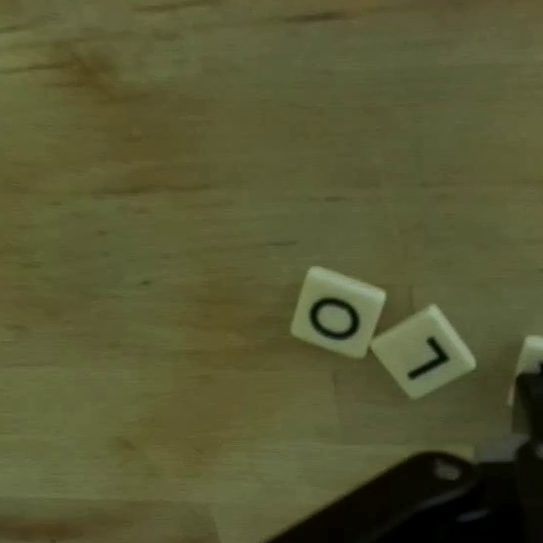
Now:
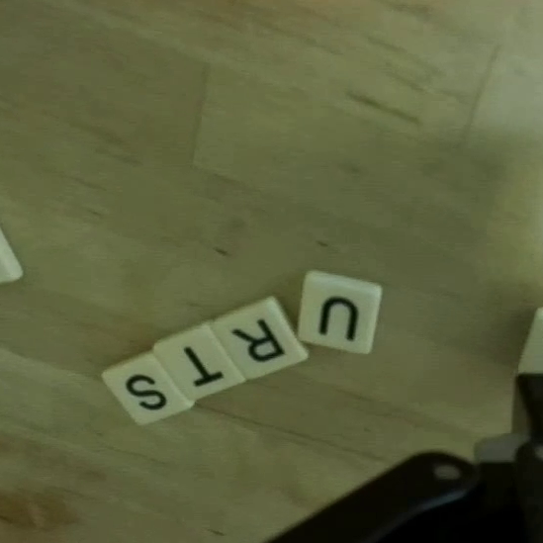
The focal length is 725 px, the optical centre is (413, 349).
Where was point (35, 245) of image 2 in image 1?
[485, 327]
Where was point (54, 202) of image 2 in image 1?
[502, 274]
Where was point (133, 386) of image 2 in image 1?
out of view
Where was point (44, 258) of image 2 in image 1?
[496, 338]
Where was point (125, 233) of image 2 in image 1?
out of view
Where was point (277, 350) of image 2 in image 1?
out of view
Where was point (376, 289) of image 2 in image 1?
out of view
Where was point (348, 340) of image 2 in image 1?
out of view
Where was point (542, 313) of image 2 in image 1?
out of view
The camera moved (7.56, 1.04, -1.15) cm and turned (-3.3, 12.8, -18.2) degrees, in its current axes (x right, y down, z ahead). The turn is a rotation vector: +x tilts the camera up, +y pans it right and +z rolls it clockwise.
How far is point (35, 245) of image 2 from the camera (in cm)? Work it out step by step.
Same point in image 1: (485, 327)
Lens distortion: small
Without the rotation = (485, 327) rotated by (3.3, -12.8, 18.2) degrees = (335, 284)
Parallax in x = 335 − 35 = 300 px
Pixels from centre = 335 − 413 = -78 px
Depth = (focal length × move right − pixels from centre × move ahead) ÷ parallax = (725 × 7.56 − (-78) × (-1.15)) ÷ 300 = (5481 − 89.7) ÷ 300 = 5391.3 ÷ 300 = 18.0 cm
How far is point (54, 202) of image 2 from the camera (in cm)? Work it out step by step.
Same point in image 1: (502, 274)
Lens distortion: small
Without the rotation = (502, 274) rotated by (3.3, -12.8, 18.2) degrees = (368, 239)
Parallax in x = 368 − 54 = 314 px
Pixels from centre = 368 − 413 = -45 px
Depth = (focal length × move right − pixels from centre × move ahead) ÷ parallax = (725 × 7.56 − (-45) × (-1.15)) ÷ 314 = (5481 − 51.75) ÷ 314 = 5429.25 ÷ 314 = 17.3 cm
